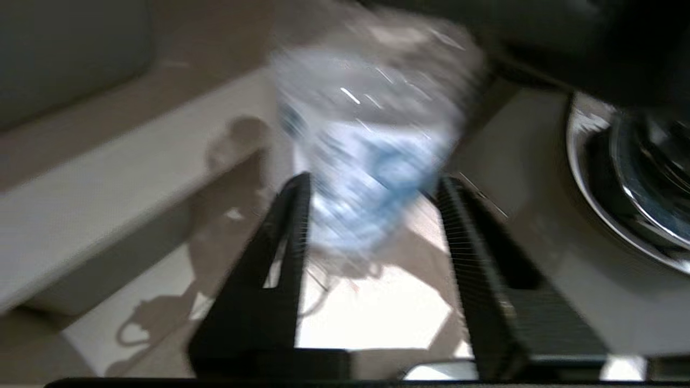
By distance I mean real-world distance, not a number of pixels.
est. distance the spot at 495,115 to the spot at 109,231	61.9 cm
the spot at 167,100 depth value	34.7 cm
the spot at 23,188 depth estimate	26.9 cm
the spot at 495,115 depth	64.5 cm
